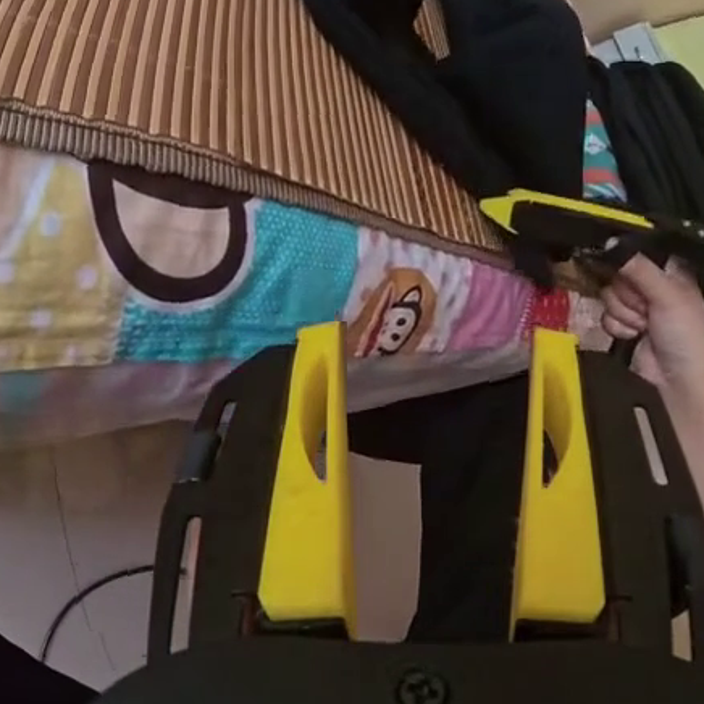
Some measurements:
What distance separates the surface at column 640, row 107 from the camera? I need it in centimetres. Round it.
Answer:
70
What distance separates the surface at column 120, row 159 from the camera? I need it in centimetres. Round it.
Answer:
21
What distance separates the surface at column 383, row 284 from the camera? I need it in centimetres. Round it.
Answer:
38
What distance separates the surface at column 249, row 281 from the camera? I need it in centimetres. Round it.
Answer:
29
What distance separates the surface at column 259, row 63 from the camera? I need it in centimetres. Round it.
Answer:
29
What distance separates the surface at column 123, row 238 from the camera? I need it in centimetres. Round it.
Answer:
22
